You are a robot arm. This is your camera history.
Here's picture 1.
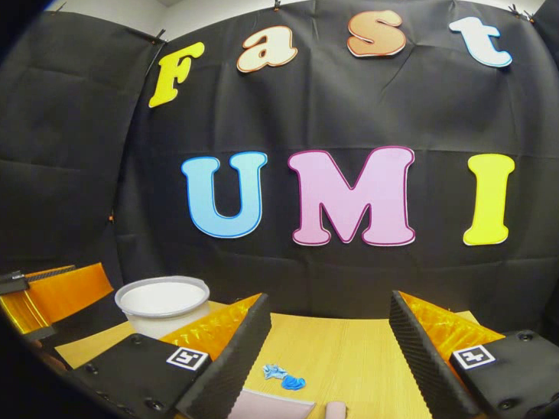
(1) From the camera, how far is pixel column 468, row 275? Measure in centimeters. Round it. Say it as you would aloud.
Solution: fifty centimetres
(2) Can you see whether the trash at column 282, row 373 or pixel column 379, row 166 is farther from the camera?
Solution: pixel column 379, row 166
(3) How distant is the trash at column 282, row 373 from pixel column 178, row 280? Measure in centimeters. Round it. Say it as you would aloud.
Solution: thirty-two centimetres
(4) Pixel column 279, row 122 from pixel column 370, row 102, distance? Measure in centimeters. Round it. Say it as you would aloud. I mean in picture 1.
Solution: twenty-seven centimetres
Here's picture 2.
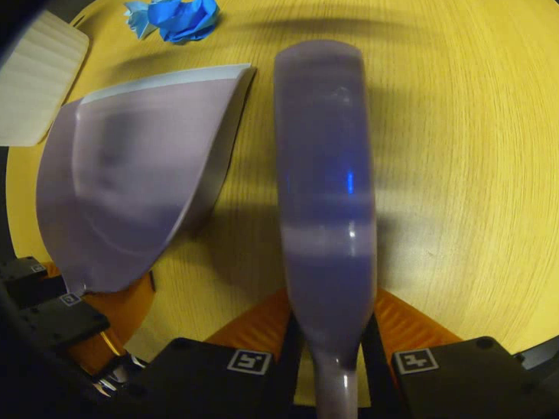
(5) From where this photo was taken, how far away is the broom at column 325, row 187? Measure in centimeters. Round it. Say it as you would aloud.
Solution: eight centimetres
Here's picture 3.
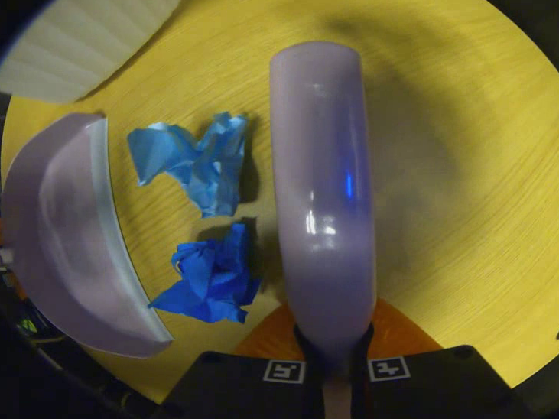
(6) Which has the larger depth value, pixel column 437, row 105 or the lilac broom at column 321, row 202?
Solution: pixel column 437, row 105
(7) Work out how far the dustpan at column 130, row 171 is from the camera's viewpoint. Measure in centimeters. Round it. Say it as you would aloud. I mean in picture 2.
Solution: seventeen centimetres
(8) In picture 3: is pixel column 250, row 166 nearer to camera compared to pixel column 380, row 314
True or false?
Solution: false
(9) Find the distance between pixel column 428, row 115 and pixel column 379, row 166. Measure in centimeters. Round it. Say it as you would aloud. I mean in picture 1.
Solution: twenty-two centimetres
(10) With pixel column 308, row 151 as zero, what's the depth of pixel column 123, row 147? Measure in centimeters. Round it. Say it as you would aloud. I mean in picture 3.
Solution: seven centimetres
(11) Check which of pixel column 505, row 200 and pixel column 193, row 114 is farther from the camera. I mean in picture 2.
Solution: pixel column 193, row 114
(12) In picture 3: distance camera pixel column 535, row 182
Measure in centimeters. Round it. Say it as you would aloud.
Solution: eleven centimetres
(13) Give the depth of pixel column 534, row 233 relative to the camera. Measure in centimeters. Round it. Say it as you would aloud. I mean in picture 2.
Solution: ten centimetres
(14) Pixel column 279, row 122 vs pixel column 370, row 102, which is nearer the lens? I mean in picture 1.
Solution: pixel column 370, row 102
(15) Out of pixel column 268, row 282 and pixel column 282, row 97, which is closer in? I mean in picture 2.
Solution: pixel column 282, row 97
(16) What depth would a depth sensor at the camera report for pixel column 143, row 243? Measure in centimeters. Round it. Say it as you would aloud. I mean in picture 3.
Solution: sixteen centimetres
